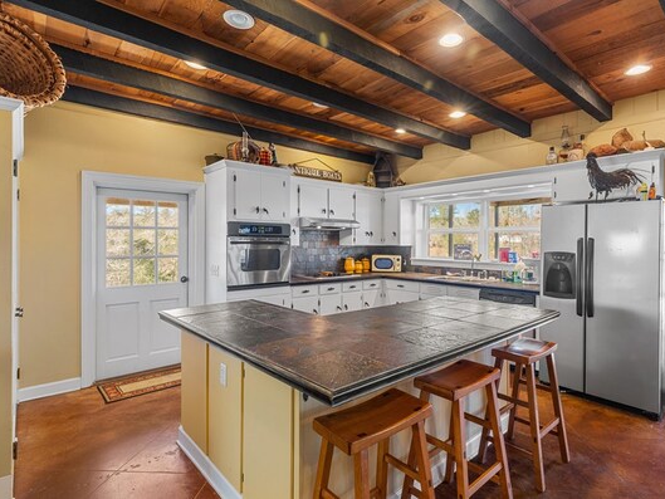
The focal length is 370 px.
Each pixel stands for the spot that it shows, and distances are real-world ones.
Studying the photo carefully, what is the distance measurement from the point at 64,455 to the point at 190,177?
8.76 ft

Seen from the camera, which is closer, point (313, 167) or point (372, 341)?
point (372, 341)

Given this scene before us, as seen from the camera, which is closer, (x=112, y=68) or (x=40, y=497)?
(x=40, y=497)

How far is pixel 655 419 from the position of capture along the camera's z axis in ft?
8.96

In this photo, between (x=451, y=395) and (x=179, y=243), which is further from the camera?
(x=179, y=243)

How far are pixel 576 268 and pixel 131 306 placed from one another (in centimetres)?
429

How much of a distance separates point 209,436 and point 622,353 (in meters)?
3.19

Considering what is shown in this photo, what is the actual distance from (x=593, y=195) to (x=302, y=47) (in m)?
2.88

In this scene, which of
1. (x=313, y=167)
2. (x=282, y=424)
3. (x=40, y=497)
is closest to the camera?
(x=282, y=424)

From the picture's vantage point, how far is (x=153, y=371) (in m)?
4.02

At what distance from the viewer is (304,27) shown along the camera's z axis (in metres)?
2.07

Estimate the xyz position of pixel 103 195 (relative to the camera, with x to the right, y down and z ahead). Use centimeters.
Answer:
(-222, -53, 380)

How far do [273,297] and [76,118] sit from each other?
2.47 meters

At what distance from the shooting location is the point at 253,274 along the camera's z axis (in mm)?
4045

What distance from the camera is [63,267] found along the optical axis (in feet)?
11.6

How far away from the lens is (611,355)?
9.74ft

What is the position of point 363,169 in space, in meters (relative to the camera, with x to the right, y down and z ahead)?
(0.51, -1.26, 5.83)

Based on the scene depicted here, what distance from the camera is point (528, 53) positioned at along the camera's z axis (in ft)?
7.32

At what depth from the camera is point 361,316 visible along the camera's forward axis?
238 centimetres

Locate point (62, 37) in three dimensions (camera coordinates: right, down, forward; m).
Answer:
(-1.77, -1.40, 2.58)

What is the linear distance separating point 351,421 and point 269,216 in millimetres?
3039

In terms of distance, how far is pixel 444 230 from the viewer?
5219 mm

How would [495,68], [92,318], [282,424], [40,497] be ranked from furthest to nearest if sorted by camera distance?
1. [92,318]
2. [495,68]
3. [40,497]
4. [282,424]
